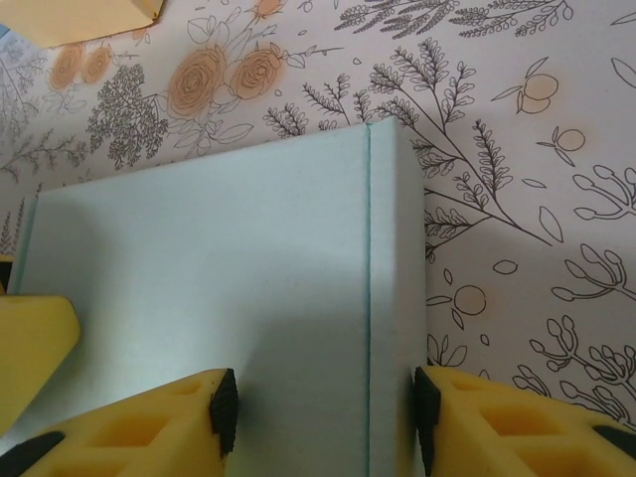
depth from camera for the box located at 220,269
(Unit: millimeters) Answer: I'd say 105mm.
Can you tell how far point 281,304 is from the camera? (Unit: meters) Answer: Looks like 0.095m.
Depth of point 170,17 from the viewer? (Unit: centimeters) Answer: Roughly 22.8cm.
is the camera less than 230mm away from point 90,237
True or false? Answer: True
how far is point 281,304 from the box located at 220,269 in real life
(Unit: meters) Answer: Looks like 0.022m.
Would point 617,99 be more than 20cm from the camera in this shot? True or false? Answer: False
